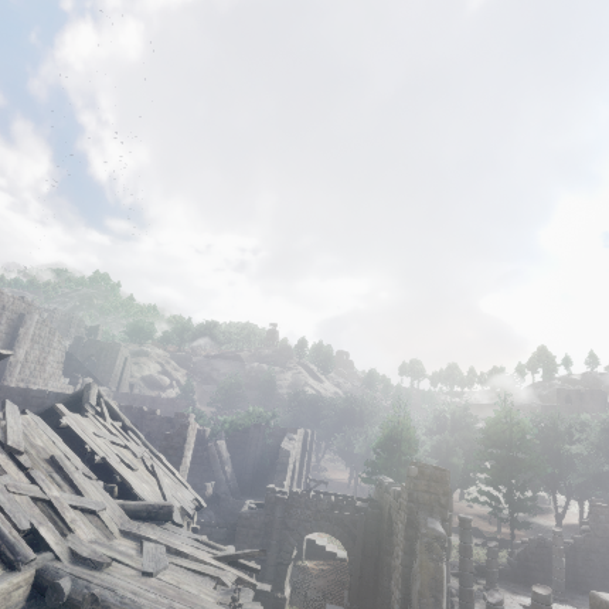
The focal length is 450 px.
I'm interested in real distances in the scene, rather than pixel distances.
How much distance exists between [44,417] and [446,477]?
561 inches

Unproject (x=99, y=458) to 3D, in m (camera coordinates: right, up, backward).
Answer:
(-5.53, -4.15, -12.87)

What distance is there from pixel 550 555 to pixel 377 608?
42.4 ft

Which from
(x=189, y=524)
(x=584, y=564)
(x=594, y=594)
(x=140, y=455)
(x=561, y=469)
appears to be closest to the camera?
(x=594, y=594)

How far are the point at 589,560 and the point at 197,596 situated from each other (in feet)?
91.1

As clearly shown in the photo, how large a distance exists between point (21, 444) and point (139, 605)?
174 inches

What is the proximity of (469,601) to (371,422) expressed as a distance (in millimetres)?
56002

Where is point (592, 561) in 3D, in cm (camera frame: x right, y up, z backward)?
(1687, -1493, -2663)

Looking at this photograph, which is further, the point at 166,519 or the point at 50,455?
the point at 166,519

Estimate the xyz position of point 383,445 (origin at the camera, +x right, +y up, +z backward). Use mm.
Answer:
(5916, -10352, -33932)

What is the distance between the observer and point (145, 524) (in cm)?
1133

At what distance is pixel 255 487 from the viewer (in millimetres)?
41657

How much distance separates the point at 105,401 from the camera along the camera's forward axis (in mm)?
17137

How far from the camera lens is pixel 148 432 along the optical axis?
3906cm

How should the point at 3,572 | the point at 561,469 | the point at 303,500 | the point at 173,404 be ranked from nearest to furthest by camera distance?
1. the point at 3,572
2. the point at 303,500
3. the point at 561,469
4. the point at 173,404

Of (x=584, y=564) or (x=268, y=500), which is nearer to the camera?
(x=268, y=500)

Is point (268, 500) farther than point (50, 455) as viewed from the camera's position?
Yes

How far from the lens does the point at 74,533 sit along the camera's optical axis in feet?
29.3

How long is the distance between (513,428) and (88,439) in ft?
111

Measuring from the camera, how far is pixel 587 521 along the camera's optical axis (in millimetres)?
27575

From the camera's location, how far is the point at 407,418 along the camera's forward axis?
3543 cm

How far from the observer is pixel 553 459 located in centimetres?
5478

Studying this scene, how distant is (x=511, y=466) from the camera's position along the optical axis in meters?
35.9
